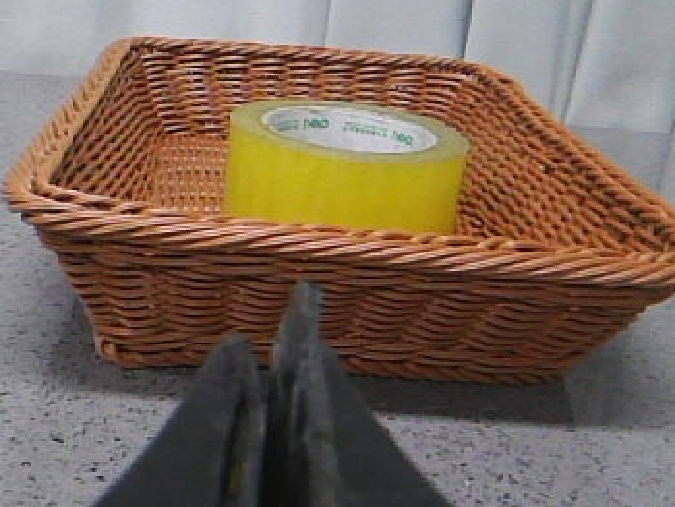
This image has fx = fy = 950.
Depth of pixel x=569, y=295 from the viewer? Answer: 31.1 centimeters
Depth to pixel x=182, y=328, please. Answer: 32.3 centimeters
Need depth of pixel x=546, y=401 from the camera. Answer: 35.4 centimeters
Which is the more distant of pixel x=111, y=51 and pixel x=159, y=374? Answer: pixel x=111, y=51
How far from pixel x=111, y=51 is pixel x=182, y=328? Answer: 27.3 centimeters
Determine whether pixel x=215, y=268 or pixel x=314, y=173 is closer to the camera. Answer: pixel x=215, y=268
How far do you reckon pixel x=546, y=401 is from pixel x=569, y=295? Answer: 5.9 centimeters
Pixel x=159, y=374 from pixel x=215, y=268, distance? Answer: 5.9 centimeters
